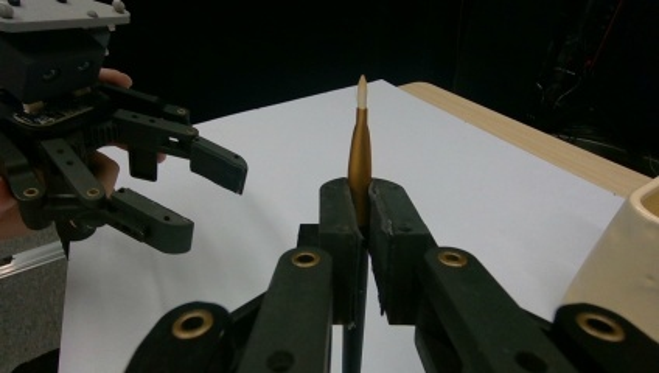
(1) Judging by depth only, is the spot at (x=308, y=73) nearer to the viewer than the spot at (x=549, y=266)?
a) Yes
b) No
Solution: b
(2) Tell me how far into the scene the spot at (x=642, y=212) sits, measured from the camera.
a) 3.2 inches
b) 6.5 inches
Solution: b
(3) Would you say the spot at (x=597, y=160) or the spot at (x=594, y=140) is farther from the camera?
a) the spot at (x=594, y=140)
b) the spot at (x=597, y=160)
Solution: a
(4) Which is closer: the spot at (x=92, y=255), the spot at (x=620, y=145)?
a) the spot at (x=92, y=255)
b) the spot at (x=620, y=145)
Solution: a
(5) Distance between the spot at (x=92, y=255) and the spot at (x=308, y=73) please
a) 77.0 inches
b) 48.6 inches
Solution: b
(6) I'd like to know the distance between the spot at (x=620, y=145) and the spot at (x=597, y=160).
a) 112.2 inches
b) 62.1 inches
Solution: b
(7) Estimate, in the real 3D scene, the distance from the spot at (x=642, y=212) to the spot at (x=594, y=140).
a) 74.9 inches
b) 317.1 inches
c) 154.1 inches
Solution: a
